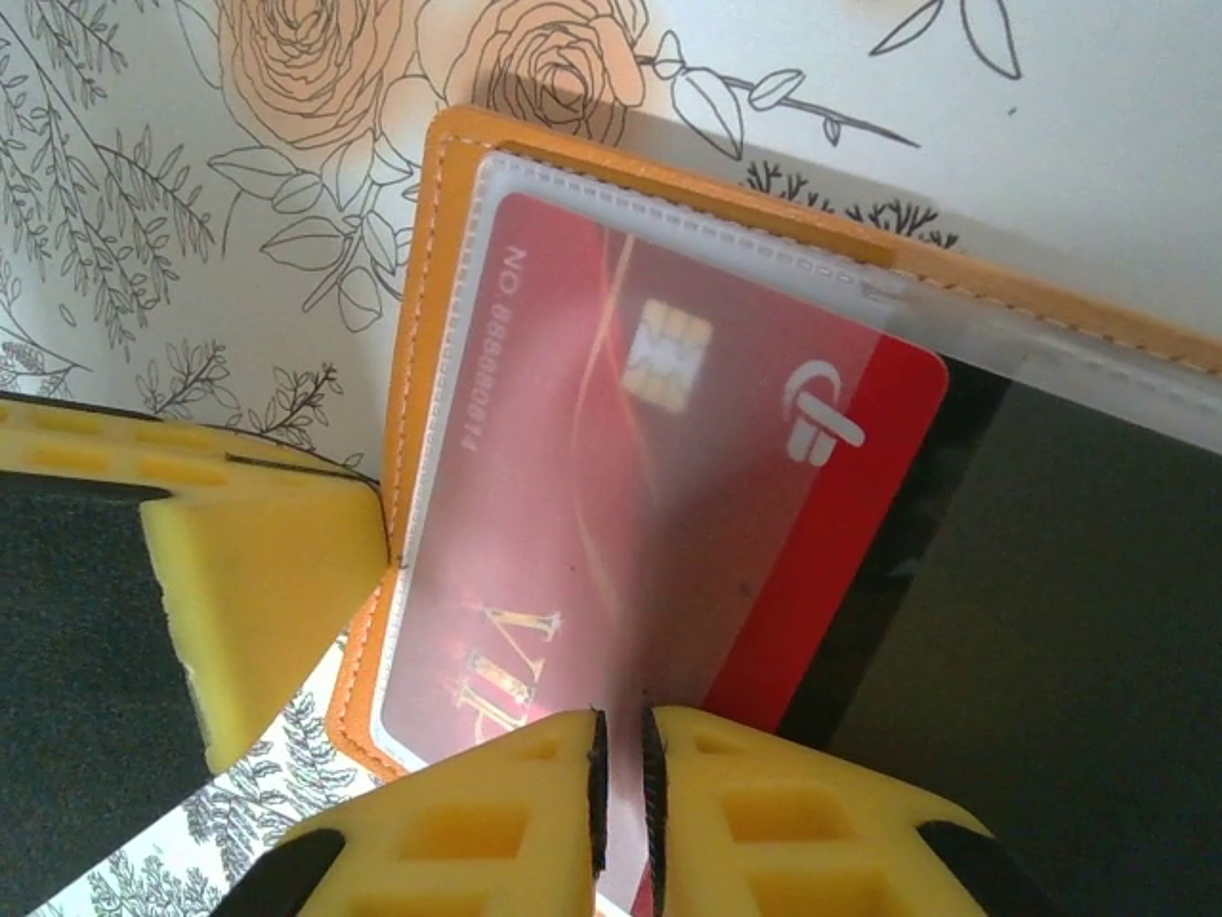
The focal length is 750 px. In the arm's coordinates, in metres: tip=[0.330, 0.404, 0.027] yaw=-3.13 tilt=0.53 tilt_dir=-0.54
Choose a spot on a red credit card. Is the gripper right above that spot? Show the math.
Red credit card: at (680, 444)
Spot straight below the gripper: (629, 738)
Gap right in the image ≈ 0.008 m
Gap up in the image ≈ 0.038 m
Image right, in the arm's axes = (cos(yaw), sin(yaw)) = (cos(-3.13), sin(-3.13)) = (-1.000, -0.012)
Image up, in the arm's axes = (-sin(yaw), cos(yaw)) = (0.012, -1.000)
Move = gap right · image right + gap up · image up = 0.008 · (-1.000, -0.012) + 0.038 · (0.012, -1.000) = (-0.008, -0.038) m
New position = tip + move = (0.330, 0.404) + (-0.008, -0.038) = (0.322, 0.366) m
Length of the move = √((-0.008)² + (-0.038)²) = 0.039 m
Lined up (within 0.02 m)? 0.039 ≥ 0.02, so no
